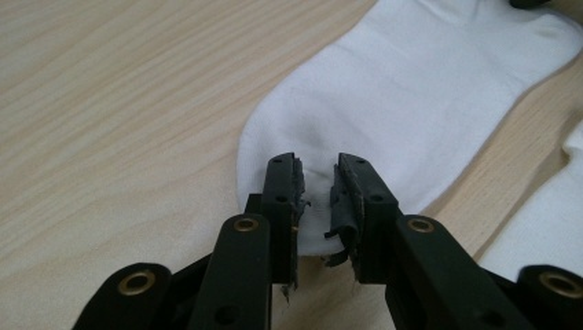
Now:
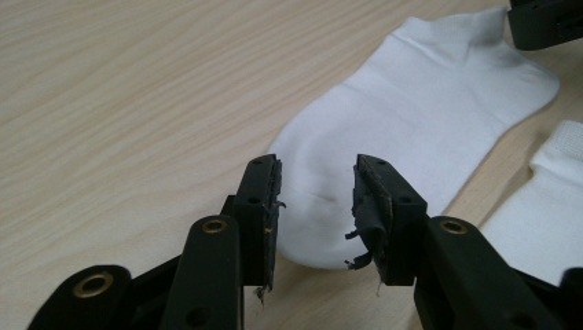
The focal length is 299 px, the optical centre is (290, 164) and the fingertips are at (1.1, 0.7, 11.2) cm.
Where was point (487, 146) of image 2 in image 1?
[505, 106]
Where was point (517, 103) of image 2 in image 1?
[537, 60]
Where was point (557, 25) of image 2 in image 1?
out of view
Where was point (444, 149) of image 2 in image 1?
[453, 113]
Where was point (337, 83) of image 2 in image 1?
[329, 43]
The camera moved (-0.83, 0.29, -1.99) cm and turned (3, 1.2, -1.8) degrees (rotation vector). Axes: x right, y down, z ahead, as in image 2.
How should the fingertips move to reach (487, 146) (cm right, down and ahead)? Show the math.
In image 1: (505, 106)
Lens distortion: too large to triangulate
Depth ≈ 15.0 cm
Right of the camera = (x - centre x) × depth / focal length = (487 - 290) × 15.0 / 299 = 9.9 cm
Down from the camera = (y - centre y) × depth / focal length = (146 - 164) × 15.0 / 299 = -0.9 cm
Offset = (right, down, depth) - fingertips = (9.9, -0.9, 15.0) - (1.1, 0.7, 11.2) = (8.8, -1.6, 3.8) cm
Is that point where the fingertips would close? no
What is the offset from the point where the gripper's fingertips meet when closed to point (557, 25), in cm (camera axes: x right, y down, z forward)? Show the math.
In image 1: out of view, so can't triangulate
Depth ≈ 14.3 cm
Right of the camera = (x - centre x) × depth / focal length = (557 - 290) × 14.3 / 299 = 12.8 cm
Down from the camera = (y - centre y) × depth / focal length = (25 - 164) × 14.3 / 299 = -6.6 cm
Offset = (right, down, depth) - fingertips = (12.8, -6.6, 14.3) - (1.1, 0.7, 11.2) = (11.7, -7.3, 3.1) cm
Is that point where the fingertips would close? no
